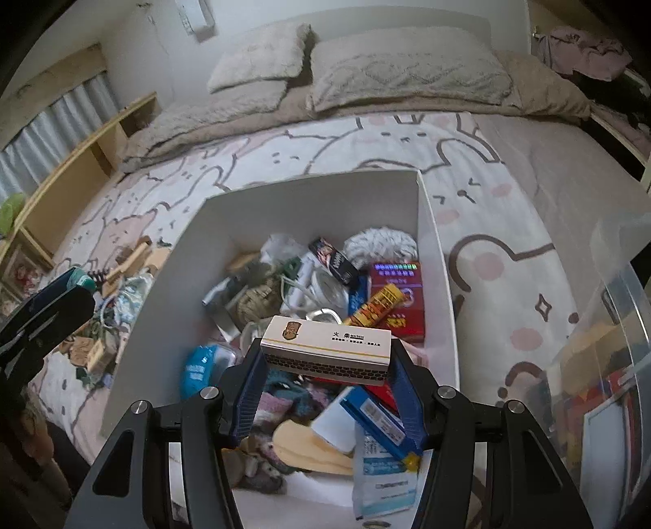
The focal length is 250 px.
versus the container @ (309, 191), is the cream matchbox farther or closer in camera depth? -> closer
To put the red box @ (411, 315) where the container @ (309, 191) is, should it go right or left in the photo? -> left
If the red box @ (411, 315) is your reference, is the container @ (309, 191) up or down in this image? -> up
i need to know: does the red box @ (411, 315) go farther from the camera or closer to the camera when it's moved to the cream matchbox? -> closer
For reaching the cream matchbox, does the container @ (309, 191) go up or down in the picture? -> down
